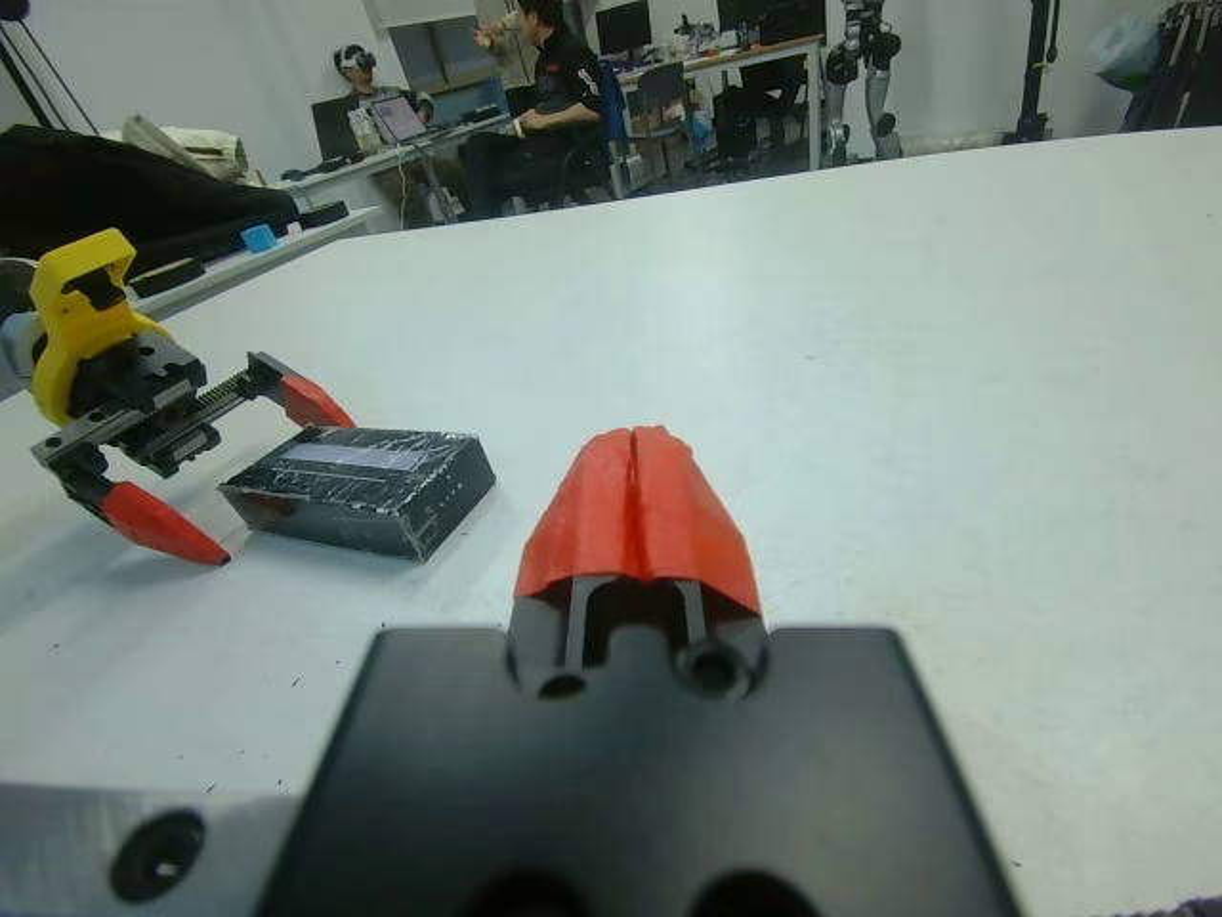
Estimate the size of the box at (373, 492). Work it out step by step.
Real size: about 12.2 cm
Opposite edges: (222, 485), (479, 498)
Apparent size = sqrt((479 - 222)^2 + (498 - 485)^2) = 257 px
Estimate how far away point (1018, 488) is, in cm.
18.7
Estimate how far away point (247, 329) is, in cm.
58.7
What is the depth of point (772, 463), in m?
0.228
